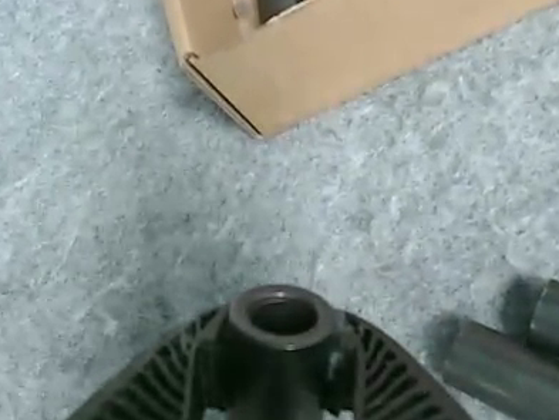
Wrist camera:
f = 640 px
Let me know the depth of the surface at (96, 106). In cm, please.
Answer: Somewhere near 26.0 centimetres.
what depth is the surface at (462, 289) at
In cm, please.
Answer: The depth is 17.6 centimetres.
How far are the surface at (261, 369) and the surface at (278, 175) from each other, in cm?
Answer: Roughly 11.1 centimetres.
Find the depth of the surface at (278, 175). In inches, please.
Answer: The surface at (278, 175) sits about 8.4 inches away.
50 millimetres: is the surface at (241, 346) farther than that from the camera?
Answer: yes
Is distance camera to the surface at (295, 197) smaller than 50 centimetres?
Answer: yes
